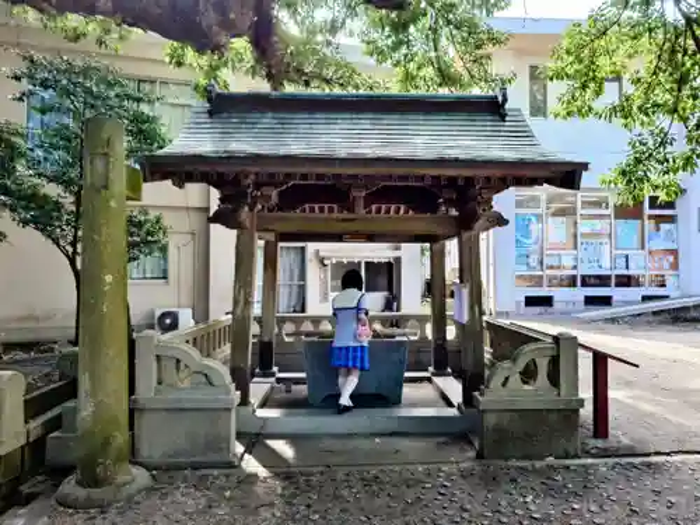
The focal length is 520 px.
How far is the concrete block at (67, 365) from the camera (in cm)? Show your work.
Endpoints: (67, 348), (67, 379)
Physical size ≈ 38.1 cm
Size in pixels = 379 - 348 = 31 px
Distance from the camera = focal length × physical size / size in pixels = 520 × 38.1 / 31 = 639.1 cm
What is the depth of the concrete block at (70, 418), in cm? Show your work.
Endpoints: (69, 400), (69, 433)
Physical size ≈ 33.6 cm
Size in pixels = 433 - 400 = 33 px
Distance from the camera = focal length × physical size / size in pixels = 520 × 33.6 / 33 = 529.5 cm
